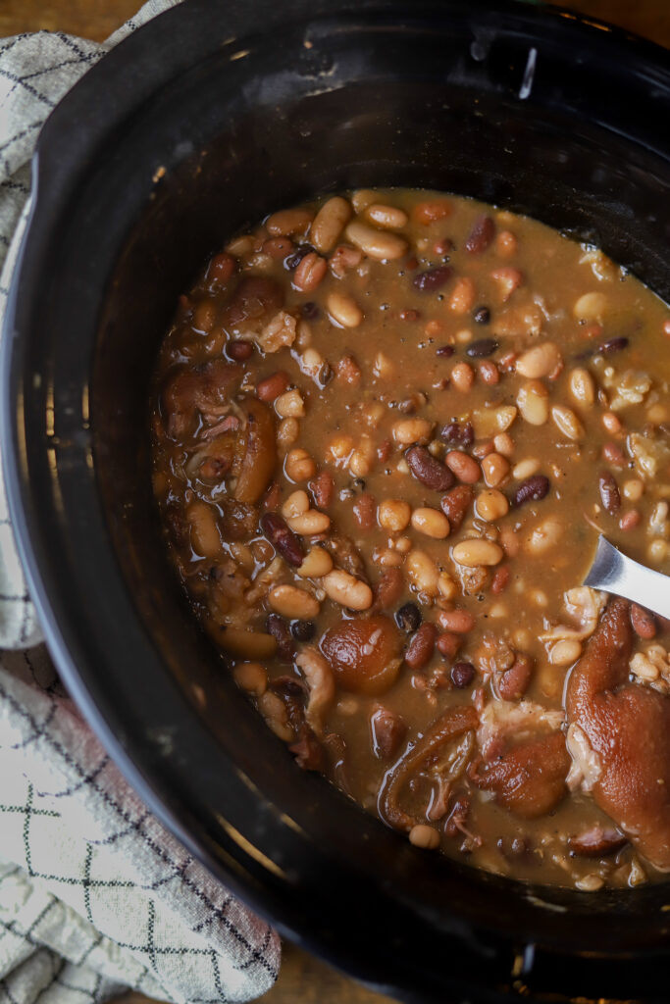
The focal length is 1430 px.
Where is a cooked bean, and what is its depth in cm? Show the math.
Location: (376, 241)
Endpoints: (345, 230), (405, 253)
Span in pixels = sqrt((405 - 345)**2 + (253 - 230)**2) = 64 px
Actual span ~ 2.1 cm
Distance from the camera = focal length * actual span / span in pixels = 1430 * 2.1 / 64 = 46.9 cm
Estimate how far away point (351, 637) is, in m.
0.457
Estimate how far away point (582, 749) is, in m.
0.461
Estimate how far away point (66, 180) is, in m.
0.412
